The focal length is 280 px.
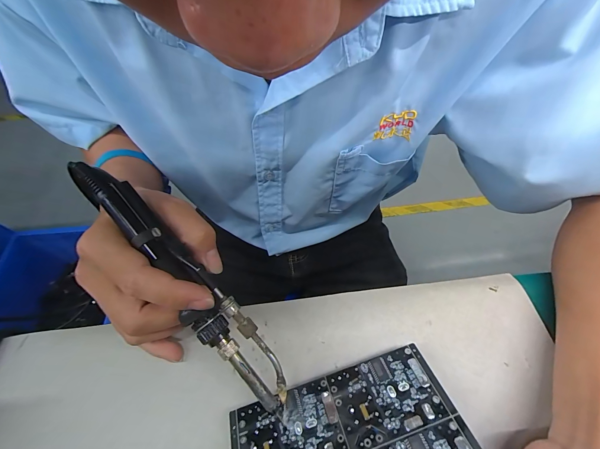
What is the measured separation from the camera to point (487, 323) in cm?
22.3

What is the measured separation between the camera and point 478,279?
0.246 metres

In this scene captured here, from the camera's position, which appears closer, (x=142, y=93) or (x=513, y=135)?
(x=513, y=135)

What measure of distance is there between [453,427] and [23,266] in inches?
46.67

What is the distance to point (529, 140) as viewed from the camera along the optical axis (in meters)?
0.208

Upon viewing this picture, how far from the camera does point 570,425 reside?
0.514 feet

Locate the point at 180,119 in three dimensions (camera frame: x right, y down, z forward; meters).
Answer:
(-0.113, -0.100, 0.263)

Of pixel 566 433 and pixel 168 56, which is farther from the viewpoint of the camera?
pixel 168 56

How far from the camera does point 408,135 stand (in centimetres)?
26.7

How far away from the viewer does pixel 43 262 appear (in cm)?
94.2

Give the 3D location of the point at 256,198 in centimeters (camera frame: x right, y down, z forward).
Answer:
(-5.5, -3.3, 35.5)

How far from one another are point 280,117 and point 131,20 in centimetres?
12.6

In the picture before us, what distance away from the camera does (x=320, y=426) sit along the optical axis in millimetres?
175

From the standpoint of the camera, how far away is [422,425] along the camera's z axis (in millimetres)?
166

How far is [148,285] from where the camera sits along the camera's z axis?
0.162 metres

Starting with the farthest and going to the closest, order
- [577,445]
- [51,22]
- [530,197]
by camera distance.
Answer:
1. [530,197]
2. [51,22]
3. [577,445]

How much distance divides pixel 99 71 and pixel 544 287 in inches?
16.21

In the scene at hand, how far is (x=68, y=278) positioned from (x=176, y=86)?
1024 millimetres

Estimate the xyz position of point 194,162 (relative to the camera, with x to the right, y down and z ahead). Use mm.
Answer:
(-120, -70, 315)

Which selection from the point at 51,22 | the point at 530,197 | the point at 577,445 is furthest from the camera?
the point at 530,197

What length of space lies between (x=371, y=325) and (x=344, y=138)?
0.548 ft

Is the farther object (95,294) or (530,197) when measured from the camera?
(530,197)

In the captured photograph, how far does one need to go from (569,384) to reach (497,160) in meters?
0.161
